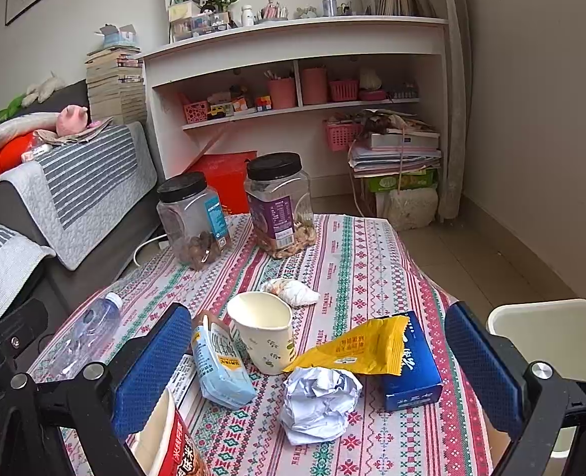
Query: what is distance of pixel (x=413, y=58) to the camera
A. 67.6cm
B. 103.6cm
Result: B
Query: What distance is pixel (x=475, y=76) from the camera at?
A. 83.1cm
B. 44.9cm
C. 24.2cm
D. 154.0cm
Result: A
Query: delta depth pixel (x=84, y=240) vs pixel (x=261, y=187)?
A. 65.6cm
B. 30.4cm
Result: B
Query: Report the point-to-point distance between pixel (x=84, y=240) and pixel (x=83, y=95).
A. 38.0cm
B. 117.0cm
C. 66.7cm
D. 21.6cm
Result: C
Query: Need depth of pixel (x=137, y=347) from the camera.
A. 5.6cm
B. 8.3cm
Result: B
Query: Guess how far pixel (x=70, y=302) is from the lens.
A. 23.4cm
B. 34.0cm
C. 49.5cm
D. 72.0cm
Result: D
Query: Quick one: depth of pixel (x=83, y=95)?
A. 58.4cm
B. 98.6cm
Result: B
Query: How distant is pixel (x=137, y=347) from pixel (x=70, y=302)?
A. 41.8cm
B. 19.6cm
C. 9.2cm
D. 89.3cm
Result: D
